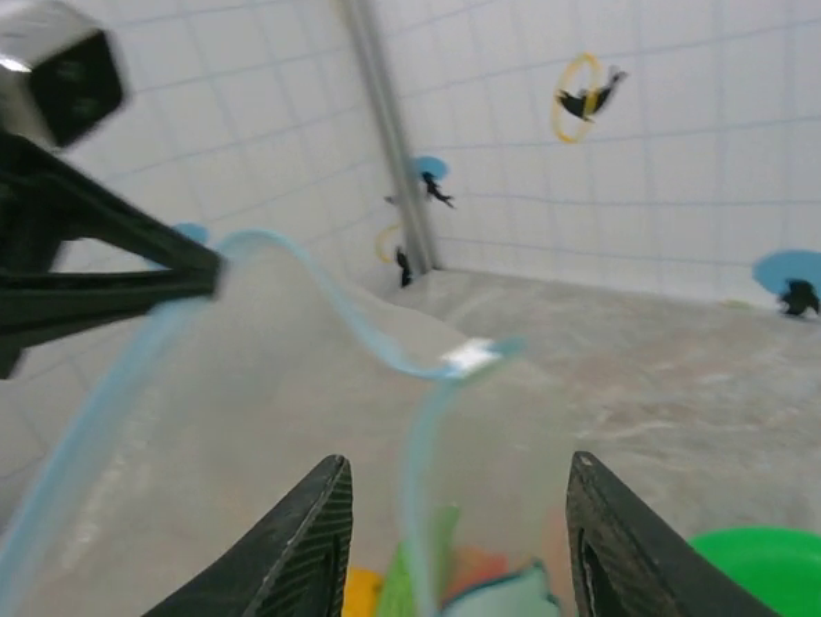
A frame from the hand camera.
[INFO] Euclidean distance to the green basket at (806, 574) from fingertips (cm): 22
